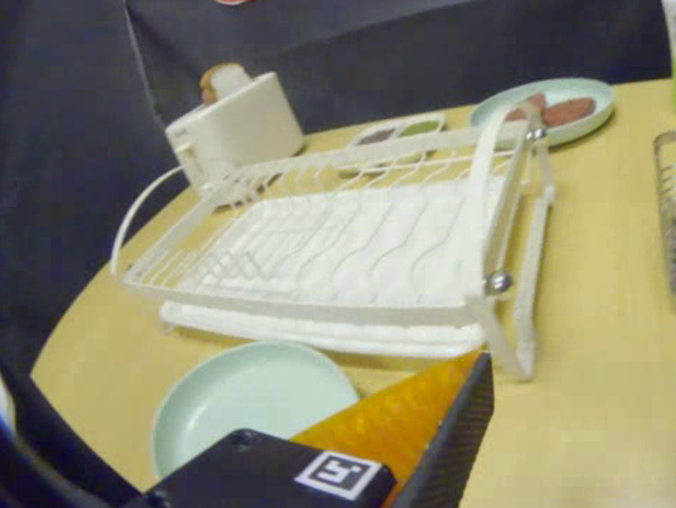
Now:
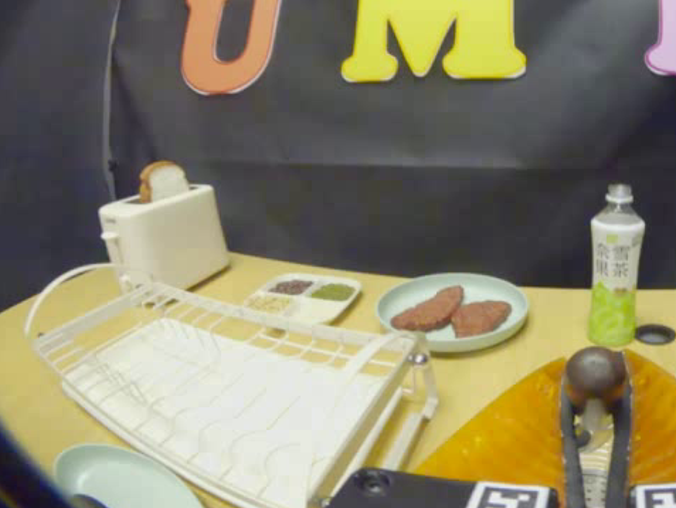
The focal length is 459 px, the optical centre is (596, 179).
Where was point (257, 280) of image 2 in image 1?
[341, 141]
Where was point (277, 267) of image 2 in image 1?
[354, 129]
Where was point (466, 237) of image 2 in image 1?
[533, 56]
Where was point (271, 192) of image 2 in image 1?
[330, 66]
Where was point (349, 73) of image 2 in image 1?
out of view
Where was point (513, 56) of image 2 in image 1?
out of view
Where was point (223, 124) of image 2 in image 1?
[265, 21]
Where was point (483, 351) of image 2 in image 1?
[583, 139]
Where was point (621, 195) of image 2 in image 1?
out of view
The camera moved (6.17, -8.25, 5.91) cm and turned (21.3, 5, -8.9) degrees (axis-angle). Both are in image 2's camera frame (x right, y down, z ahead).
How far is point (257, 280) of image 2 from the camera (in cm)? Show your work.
In image 1: (341, 141)
Lens distortion: too large to triangulate
Estimated depth: about 58.1 cm
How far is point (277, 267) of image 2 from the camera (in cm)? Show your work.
In image 1: (354, 129)
Lens distortion: too large to triangulate
Estimated depth: about 64.9 cm
